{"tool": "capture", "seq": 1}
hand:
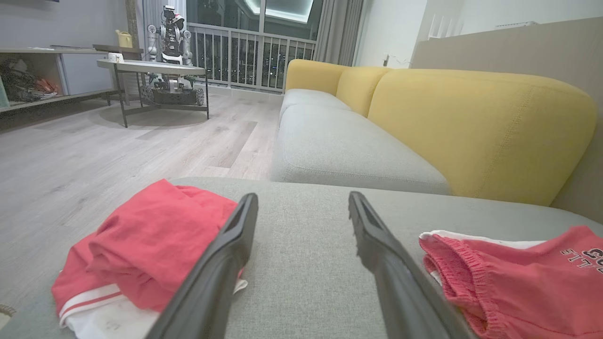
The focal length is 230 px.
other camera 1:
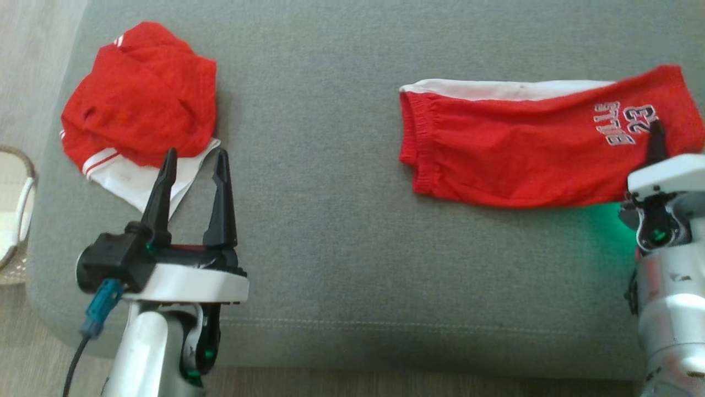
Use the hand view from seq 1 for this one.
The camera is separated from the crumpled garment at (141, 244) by 0.2 metres.
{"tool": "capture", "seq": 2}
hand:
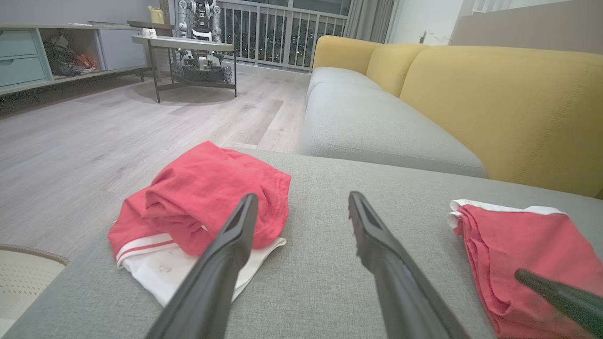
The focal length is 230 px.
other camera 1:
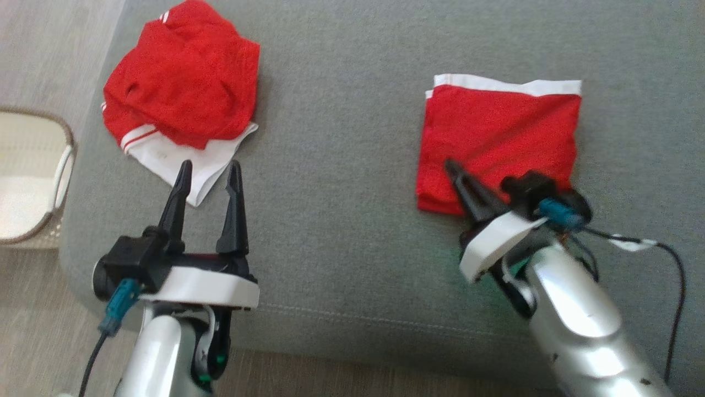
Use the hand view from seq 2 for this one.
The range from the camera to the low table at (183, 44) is 1.6 metres.
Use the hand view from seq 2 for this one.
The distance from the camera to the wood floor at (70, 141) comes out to 1.1 metres.
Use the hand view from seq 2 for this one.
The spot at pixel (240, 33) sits 3.2 metres from the camera.
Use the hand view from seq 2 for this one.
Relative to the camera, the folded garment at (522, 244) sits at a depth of 0.2 metres.
